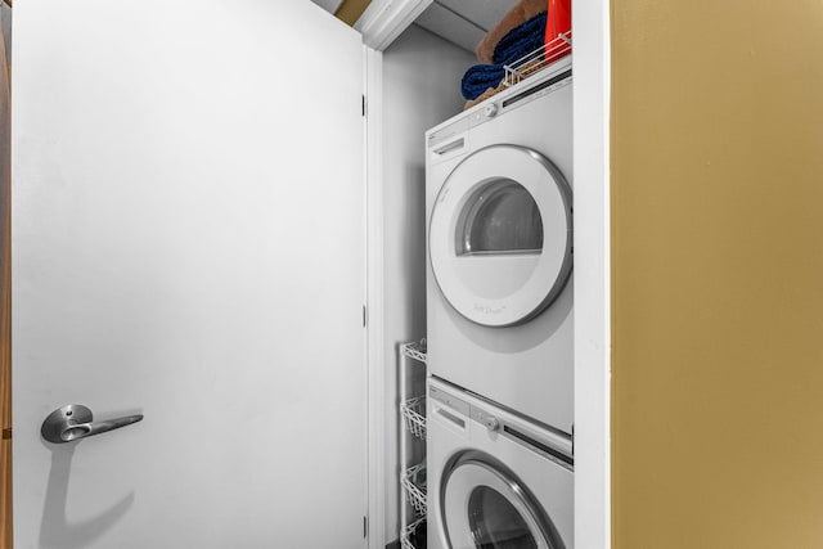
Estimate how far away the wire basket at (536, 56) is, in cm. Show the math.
Endpoints: (501, 82), (571, 42)
Real size ≈ 20.7 cm
Apparent size = sqrt((571 - 501)^2 + (82 - 42)^2) = 81 px
Focal length ≈ 330 px
Depth = focal length * real size / apparent size = 330 * 20.7 / 81 = 84.3 cm
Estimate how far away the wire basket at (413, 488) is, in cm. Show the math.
Endpoints: (417, 463), (419, 514)
Real size ≈ 21.7 cm
Apparent size = sqrt((419 - 417)^2 + (514 - 463)^2) = 51 px
Depth = focal length * real size / apparent size = 330 * 21.7 / 51 = 140.4 cm
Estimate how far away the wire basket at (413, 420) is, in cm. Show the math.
Endpoints: (414, 397), (419, 438)
Real size ≈ 18.0 cm
Apparent size = sqrt((419 - 414)^2 + (438 - 397)^2) = 41 px
Depth = focal length * real size / apparent size = 330 * 18.0 / 41 = 144.9 cm
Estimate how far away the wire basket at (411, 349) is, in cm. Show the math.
Endpoints: (399, 351), (426, 351)
Real size ≈ 11.6 cm
Apparent size = 426 - 399 = 27 px
Depth = focal length * real size / apparent size = 330 * 11.6 / 27 = 141.8 cm
